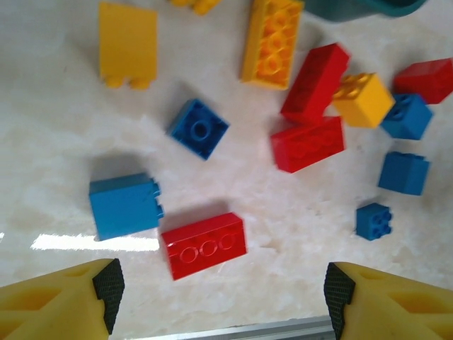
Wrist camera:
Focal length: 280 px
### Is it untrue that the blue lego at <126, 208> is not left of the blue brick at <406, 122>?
yes

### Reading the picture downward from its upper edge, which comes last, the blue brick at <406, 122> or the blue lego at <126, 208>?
the blue lego

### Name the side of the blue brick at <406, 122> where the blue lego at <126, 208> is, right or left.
left

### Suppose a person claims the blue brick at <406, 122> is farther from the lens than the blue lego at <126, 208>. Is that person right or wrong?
right

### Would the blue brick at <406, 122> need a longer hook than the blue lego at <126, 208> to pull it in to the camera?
yes

